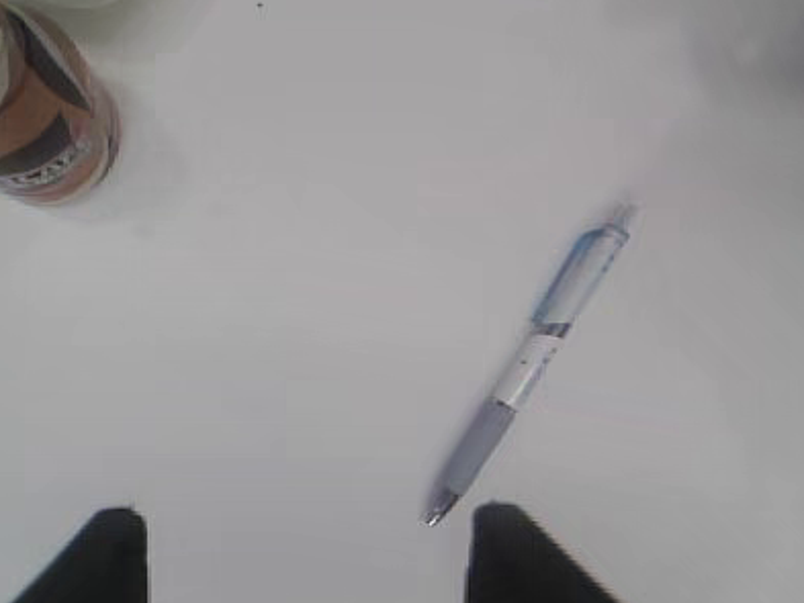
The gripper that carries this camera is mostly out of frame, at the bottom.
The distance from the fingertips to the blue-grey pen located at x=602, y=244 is 30.8 centimetres.
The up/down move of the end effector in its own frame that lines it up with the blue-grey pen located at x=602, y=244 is 4.4 centimetres down.
